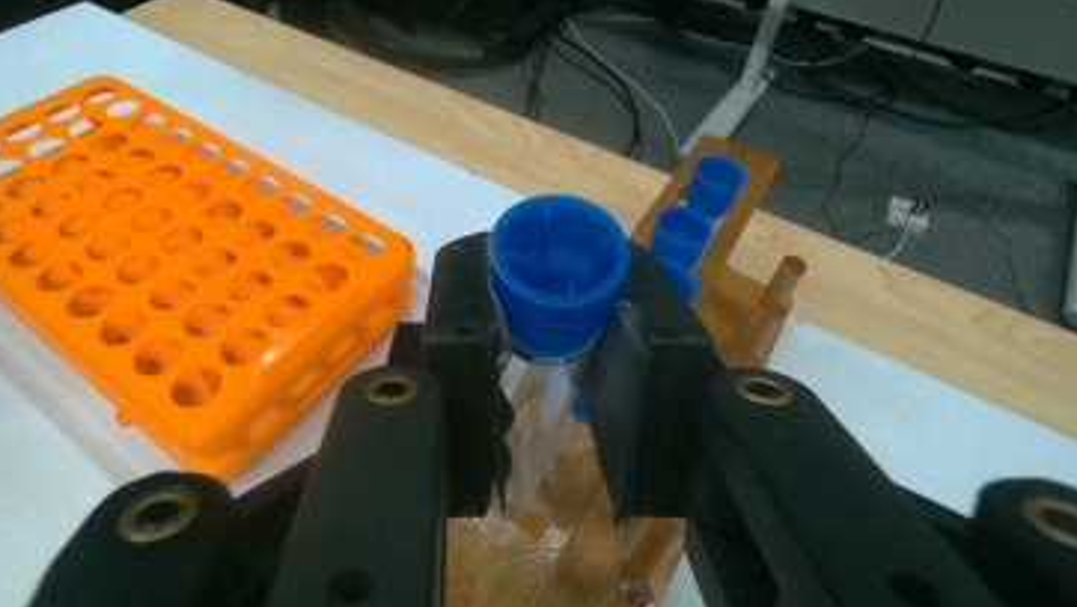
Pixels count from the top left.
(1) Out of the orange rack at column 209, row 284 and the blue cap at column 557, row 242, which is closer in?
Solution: The blue cap.
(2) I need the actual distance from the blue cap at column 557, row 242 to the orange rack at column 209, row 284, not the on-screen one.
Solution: Approx. 8.9in.
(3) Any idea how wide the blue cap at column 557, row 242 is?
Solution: Approx. 0.6in.
